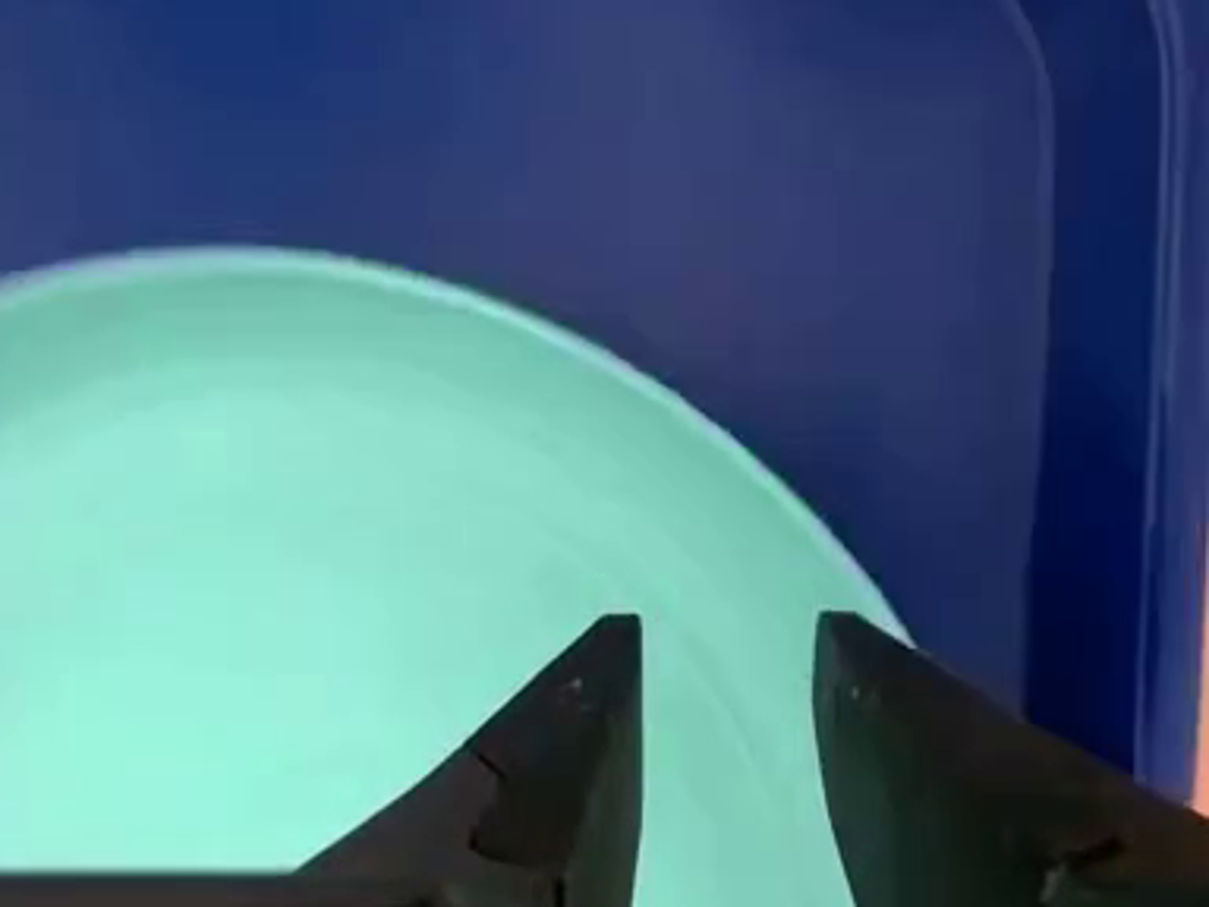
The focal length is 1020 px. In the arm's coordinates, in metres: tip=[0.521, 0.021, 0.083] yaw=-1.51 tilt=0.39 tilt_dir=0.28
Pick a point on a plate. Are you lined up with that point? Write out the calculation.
Plate: at (190, 549)
Going straight down, the gripper lands at: (731, 626)
Error right in the image ≈ -0.098 m
Error up in the image ≈ 0.012 m
Image right, in the arm's axes = (cos(yaw), sin(yaw)) = (cos(-1.51), sin(-1.51)) = (0.061, -0.998)
Image up, in the arm's axes = (-sin(yaw), cos(yaw)) = (0.998, 0.061)
Move = error right × image right + error up × image up = -0.098 × (0.061, -0.998) + 0.012 × (0.998, 0.061) = (0.006, 0.099) m
New position = tip + move = (0.521, 0.021) + (0.006, 0.099) = (0.527, 0.120) m
Distance to move = √(0.006² + 0.099²) = 0.099 m
Lined up (within 0.02 m)? 0.099 ≥ 0.02, so no
